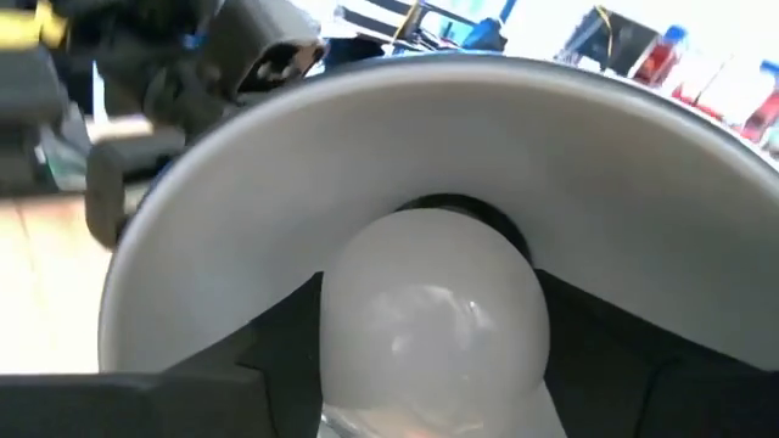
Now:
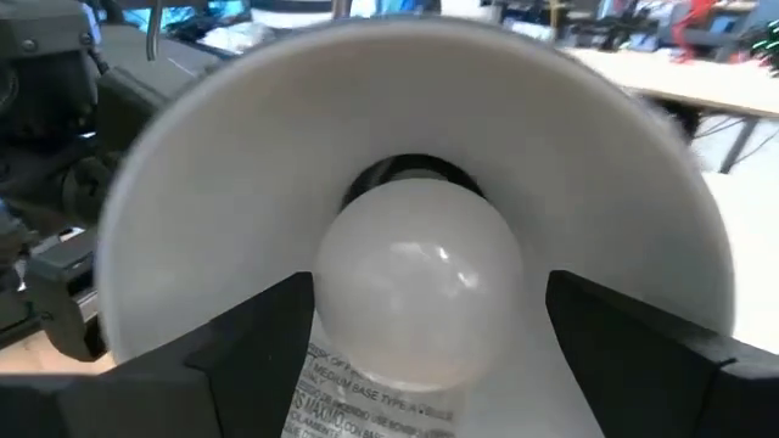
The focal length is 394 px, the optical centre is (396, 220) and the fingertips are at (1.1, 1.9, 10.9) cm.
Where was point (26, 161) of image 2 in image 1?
[130, 42]
